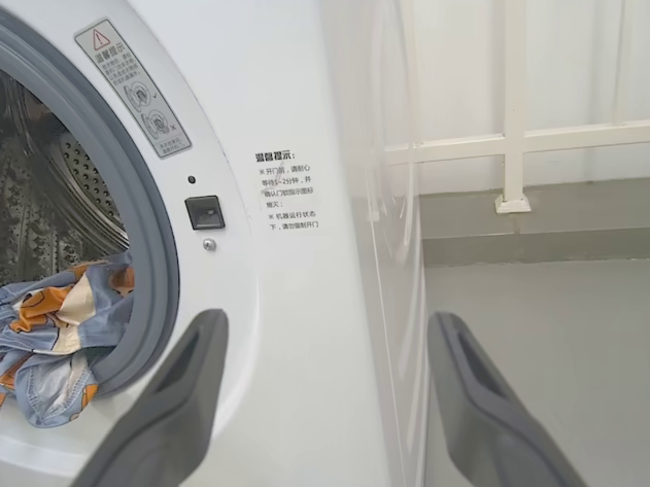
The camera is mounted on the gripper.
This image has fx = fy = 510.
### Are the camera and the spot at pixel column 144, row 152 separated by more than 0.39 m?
No.

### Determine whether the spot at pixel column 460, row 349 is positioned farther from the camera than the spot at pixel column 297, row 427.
No.

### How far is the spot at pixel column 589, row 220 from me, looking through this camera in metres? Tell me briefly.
About 1.105 m.

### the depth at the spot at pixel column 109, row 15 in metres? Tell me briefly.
Close to 0.279 m.

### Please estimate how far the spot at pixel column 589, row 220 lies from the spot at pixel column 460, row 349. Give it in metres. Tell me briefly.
Looks like 1.151 m.

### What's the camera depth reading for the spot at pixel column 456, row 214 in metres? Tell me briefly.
Around 1.245 m.

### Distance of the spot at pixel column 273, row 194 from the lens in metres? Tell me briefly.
It's 0.283 m away.

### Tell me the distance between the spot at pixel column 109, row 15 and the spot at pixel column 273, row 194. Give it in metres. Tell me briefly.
0.130 m

